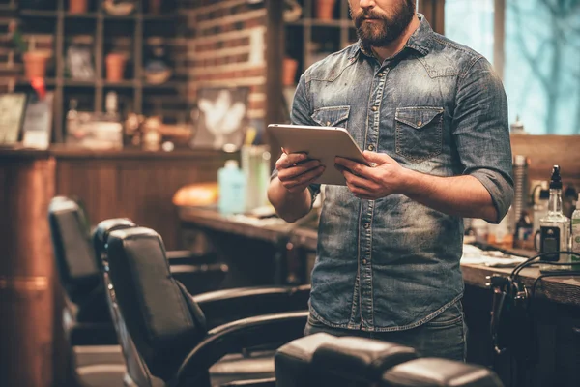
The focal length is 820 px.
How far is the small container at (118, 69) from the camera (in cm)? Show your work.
Edges: (116, 52), (116, 82)
Real size ≈ 22.4 cm
Size in the image = 82 - 52 = 30 px
Depth = focal length · real size / size in the image = 820 · 22.4 / 30 = 612.3 cm
